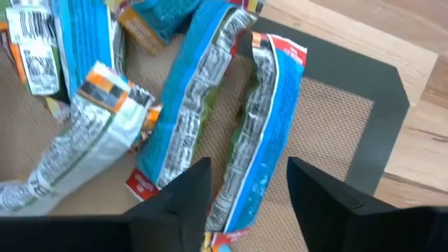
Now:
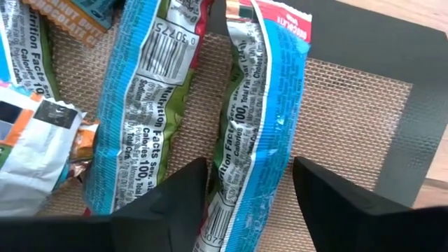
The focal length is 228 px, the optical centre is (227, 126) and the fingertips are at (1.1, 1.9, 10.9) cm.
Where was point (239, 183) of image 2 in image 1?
[250, 155]
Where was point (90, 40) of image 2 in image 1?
[154, 51]
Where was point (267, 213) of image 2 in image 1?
[268, 183]
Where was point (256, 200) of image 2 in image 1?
[261, 170]
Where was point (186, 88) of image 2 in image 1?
[218, 89]
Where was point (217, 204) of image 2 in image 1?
[231, 171]
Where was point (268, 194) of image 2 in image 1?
[270, 166]
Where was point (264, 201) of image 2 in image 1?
[267, 172]
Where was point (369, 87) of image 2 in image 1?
[344, 100]
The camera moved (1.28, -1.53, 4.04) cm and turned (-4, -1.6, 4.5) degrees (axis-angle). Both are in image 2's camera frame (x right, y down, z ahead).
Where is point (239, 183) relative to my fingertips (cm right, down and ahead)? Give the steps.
Match in image 1: (250, 155)
Lens distortion: small
Corrected for the turn = (250, 155) rotated by (4, 1.6, -4.5) degrees = (258, 137)
Parallax in y = 137 − 183 = -46 px
Pixels from centre = 137 − 126 = 11 px
Depth = (focal length × move down − pixels from centre × move ahead) / parallax = (228 × (-1.53) − 11 × 4.04) / (-46) = (-348.84 − 44.44) / (-46) = -393.28 / (-46) = 8.5 cm
Right of the camera = (x − centre x) × depth / focal length = (239 − 227) × 8.5 / 228 = 0.4 cm
Down from the camera = (y − centre y) × depth / focal length = (183 − 126) × 8.5 / 228 = 2.1 cm
From the fingertips = (right, down, depth) − fingertips = (0.4, 2.1, 8.5) − (1.1, 1.9, 10.9) = (-0.7, 0.2, -2.4) cm
Would the fingertips close on that exact spot? yes
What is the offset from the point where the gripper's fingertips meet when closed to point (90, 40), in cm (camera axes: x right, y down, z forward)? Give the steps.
Match in image 1: (154, 51)
Lens distortion: small
Corrected for the turn = (154, 51) rotated by (4, 1.6, -4.5) degrees = (153, 40)
Parallax in x = 153 − 90 = 63 px
Pixels from centre = 153 − 227 = -74 px
Depth = (focal length × move right − pixels from centre × move ahead) / parallax = (228 × 1.28 − (-74) × 4.04) / 63 = (291.84 − (-298.96)) / 63 = 590.8 / 63 = 9.4 cm
Right of the camera = (x − centre x) × depth / focal length = (90 − 227) × 9.4 / 228 = -5.6 cm
Down from the camera = (y − centre y) × depth / focal length = (40 − 126) × 9.4 / 228 = -3.5 cm
From the fingertips = (right, down, depth) − fingertips = (-5.6, -3.5, 9.4) − (1.1, 1.9, 10.9) = (-6.7, -5.4, -1.5) cm
Would the fingertips close on that exact spot? no
